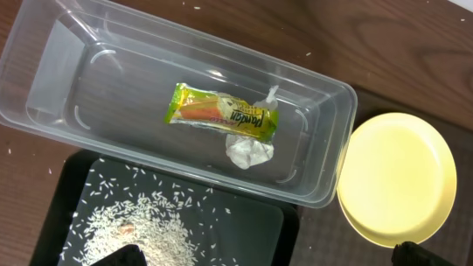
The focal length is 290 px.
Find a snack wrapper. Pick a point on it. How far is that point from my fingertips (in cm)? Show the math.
Where the fingertips would meet: at (263, 258), depth ≈ 9.5 cm
Snack wrapper: at (223, 114), depth ≈ 33.6 cm
Forward = object depth - fingertip depth = 33.6 - 9.5 = 24.1 cm
Right of the fingertips ≈ -5.0 cm
Down from the fingertips ≈ -8.6 cm
Total distance = sqrt(forward^2 + right^2 + down^2) = sqrt(24.1^2 + (-5.0)^2 + (-8.6)^2) = 26.1 cm
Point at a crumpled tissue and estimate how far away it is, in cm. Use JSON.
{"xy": [249, 150], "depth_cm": 34.4}
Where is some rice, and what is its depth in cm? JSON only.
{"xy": [151, 249], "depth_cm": 35.1}
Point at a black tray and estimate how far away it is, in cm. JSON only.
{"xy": [274, 236], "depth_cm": 38.0}
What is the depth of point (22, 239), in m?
0.328
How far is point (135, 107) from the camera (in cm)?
35.6
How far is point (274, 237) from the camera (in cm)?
38.0
